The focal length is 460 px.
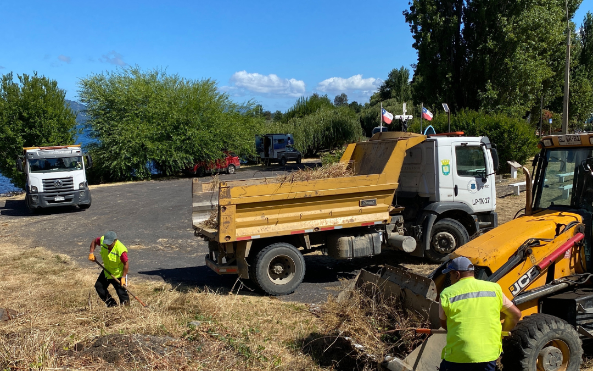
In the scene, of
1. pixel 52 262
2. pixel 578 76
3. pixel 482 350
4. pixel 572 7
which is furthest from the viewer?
pixel 578 76

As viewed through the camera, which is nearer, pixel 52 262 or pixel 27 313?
pixel 27 313

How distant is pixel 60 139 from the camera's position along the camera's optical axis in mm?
24812

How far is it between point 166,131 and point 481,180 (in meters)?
23.6

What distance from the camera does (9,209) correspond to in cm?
1925

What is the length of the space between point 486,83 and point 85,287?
27.0m

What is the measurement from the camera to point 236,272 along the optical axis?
7465 mm

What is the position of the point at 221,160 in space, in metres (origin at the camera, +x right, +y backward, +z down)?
(-4.97, -30.59, -1.67)

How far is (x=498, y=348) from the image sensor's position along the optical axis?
3.43 metres

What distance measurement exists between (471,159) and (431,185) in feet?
3.27

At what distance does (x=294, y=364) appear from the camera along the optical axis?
4859 mm

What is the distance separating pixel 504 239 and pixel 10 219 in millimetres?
17317

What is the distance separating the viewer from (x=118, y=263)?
6309mm

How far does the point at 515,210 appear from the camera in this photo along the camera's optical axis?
1369 centimetres

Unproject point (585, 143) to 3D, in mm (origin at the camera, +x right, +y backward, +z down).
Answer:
(3263, -5207, -477)

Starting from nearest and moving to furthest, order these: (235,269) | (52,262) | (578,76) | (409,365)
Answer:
(409,365)
(235,269)
(52,262)
(578,76)

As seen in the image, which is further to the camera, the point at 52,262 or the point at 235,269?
the point at 52,262

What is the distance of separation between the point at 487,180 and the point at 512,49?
22.8 metres

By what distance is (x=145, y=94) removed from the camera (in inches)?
1118

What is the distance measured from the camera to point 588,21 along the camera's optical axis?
162ft

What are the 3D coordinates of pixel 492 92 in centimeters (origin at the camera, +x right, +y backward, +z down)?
(1191, -2806, -564)

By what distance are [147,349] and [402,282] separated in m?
2.72

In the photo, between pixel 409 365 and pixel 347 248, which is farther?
pixel 347 248
